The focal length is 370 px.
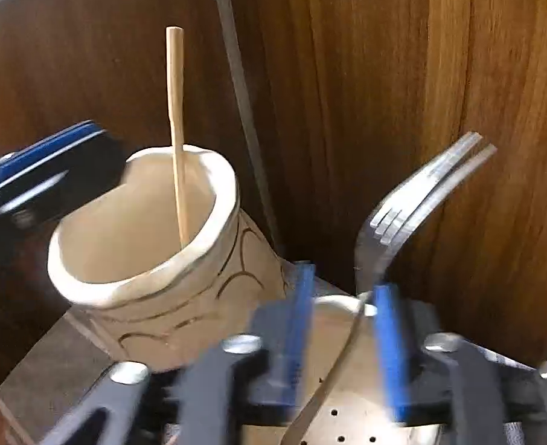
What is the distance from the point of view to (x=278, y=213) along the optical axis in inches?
22.67

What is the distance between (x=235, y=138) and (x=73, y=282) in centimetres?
39.4

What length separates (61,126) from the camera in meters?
0.327

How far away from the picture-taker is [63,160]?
9.8cm

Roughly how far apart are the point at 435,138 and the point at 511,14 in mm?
120

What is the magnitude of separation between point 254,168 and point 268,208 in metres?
0.080

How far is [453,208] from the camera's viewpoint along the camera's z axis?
0.943 ft

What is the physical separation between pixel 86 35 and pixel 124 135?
119 millimetres

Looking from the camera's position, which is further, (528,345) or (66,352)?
(528,345)

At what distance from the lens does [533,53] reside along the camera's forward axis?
0.161 metres

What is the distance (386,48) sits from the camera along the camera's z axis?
0.810 feet

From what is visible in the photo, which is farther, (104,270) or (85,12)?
(85,12)

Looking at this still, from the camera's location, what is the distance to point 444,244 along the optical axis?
322 mm

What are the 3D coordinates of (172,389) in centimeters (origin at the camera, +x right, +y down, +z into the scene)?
(-2.3, 3.6, 7.3)

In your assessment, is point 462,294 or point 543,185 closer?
point 543,185

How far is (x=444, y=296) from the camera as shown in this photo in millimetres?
368

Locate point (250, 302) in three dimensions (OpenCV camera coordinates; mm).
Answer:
(-9, 30, 137)
